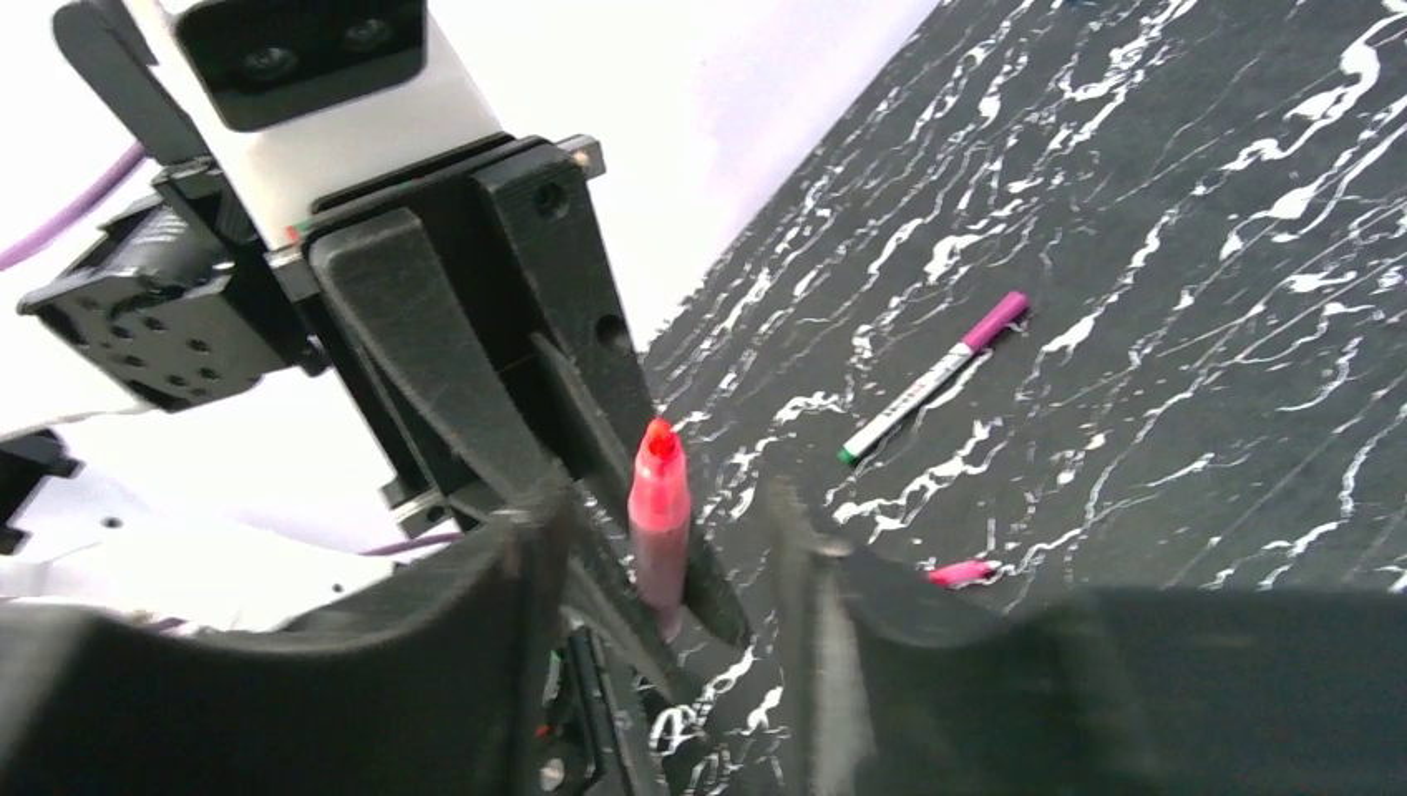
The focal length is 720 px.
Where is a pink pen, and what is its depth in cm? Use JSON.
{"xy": [661, 506], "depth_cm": 12.6}
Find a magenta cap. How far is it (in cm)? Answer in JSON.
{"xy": [1012, 305], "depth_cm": 41.2}
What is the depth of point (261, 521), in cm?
73.6
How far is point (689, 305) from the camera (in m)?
0.71
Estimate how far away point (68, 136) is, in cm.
54.1
